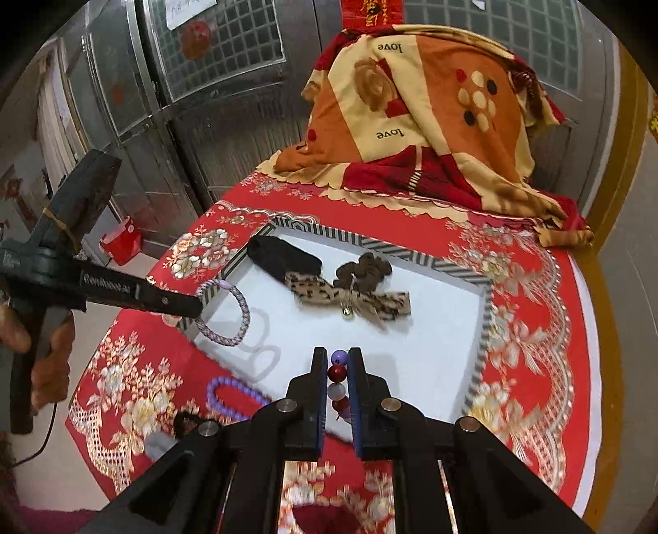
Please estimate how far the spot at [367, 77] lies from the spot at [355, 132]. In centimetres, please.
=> approx. 14.2 centimeters
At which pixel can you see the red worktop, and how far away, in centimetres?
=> [530, 312], 26.7 centimeters
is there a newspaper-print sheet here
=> no
